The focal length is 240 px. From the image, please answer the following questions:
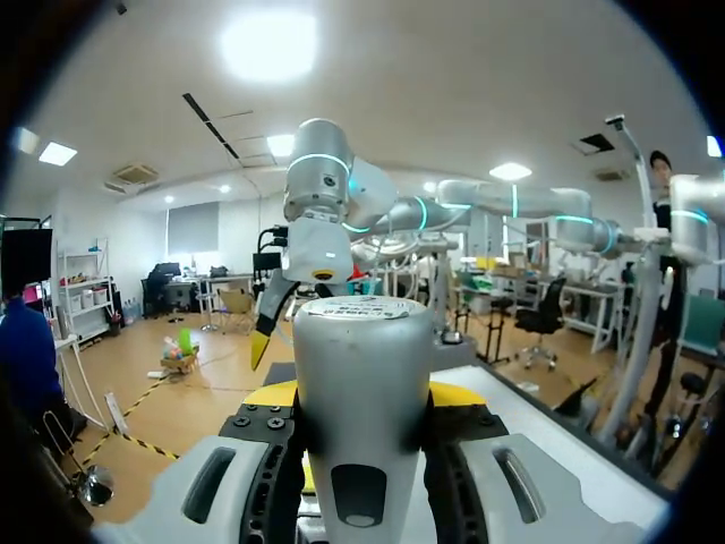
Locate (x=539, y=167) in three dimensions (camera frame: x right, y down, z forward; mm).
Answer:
(2818, -1868, 2875)

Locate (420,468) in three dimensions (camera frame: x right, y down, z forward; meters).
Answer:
(0.087, 0.313, 0.303)

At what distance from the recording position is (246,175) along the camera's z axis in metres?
3.37

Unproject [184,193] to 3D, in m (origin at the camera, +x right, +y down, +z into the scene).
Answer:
(-3.581, -1.700, 3.414)

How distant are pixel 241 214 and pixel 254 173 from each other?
1.40 meters

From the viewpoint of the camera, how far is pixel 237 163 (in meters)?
3.05

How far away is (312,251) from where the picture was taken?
0.879 feet

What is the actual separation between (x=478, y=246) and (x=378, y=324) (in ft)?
17.00

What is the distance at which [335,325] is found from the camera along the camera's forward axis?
71 millimetres

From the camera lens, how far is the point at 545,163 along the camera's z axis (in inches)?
105.83

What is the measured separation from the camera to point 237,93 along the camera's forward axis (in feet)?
4.67

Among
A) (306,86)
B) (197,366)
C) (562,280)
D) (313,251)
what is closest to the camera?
(313,251)

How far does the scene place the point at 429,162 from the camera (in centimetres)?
357.8

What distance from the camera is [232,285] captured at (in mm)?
4325

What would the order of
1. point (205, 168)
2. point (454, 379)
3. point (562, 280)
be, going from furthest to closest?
1. point (205, 168)
2. point (562, 280)
3. point (454, 379)

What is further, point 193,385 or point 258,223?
point 258,223

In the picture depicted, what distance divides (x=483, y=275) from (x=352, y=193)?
460.2cm

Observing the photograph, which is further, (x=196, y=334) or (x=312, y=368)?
(x=196, y=334)

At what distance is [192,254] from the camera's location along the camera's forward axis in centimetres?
417.9

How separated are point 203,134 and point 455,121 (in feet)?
9.64

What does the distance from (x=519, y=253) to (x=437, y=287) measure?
7.919 feet

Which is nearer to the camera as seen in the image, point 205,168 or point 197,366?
point 197,366

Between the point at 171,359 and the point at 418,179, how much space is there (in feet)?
15.25
